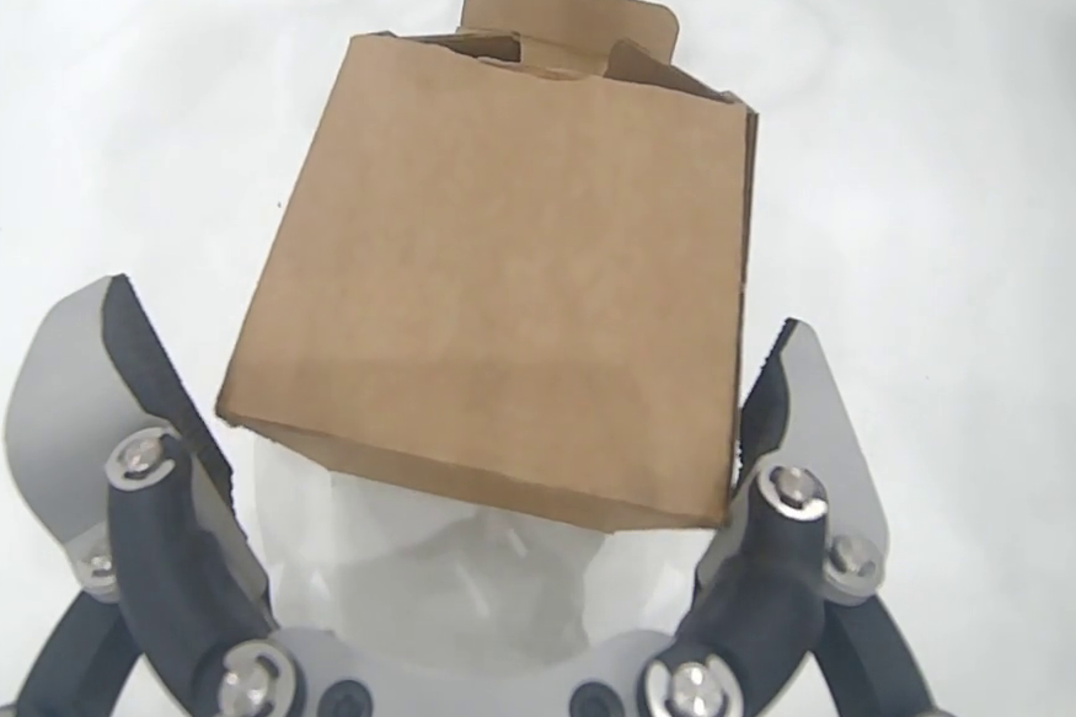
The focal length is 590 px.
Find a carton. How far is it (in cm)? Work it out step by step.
Location: (501, 277)
Edges: (292, 193), (744, 294)
Size in pixels = √((744 - 292)² + (294 - 193)²) = 463 px
Real size ≈ 8.4 cm
Depth = focal length × real size / size in pixels = 590 × 8.4 / 463 = 10.7 cm
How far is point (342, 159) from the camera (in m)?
0.113
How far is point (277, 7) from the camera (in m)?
0.232
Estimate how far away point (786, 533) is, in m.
0.076
